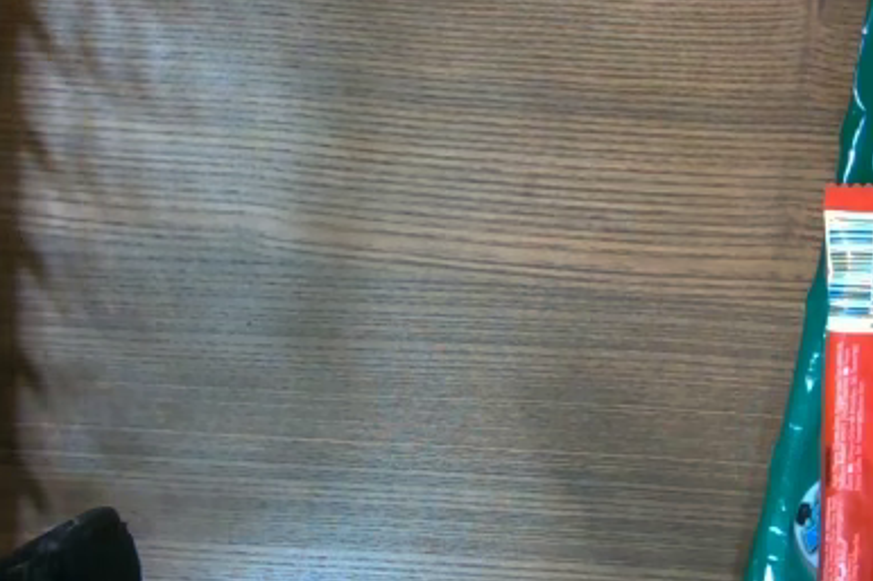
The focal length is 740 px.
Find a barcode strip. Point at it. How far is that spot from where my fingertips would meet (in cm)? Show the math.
Where the fingertips would meet: at (511, 549), depth ≈ 9.5 cm
Barcode strip: at (858, 231), depth ≈ 19.3 cm
Ahead = object depth − fingertip depth = 19.3 − 9.5 = 9.8 cm
Right of the fingertips ≈ 9.1 cm
Down from the fingertips ≈ -4.9 cm
Distance = √(ahead² + right² + down²) = √(9.8² + 9.1² + (-4.9)²) = 14.2 cm
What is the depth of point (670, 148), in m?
0.215
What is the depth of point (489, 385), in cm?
22.3
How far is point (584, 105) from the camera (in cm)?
21.6
